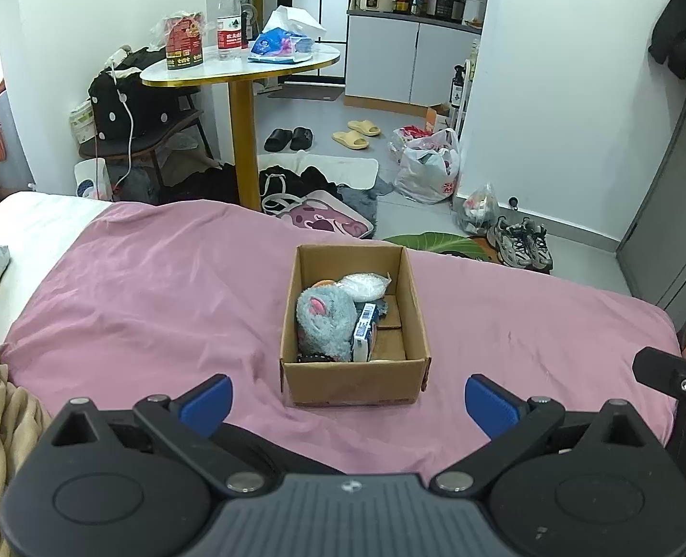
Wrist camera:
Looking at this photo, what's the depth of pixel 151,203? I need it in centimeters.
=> 123.0 cm.
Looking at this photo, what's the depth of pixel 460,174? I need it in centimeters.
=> 146.1 cm.
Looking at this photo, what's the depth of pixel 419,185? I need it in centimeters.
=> 150.6 cm.
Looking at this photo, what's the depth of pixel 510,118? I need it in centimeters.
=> 124.8 cm.
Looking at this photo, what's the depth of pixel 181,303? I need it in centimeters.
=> 51.8 cm.
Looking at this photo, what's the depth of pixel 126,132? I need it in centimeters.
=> 105.2 cm.
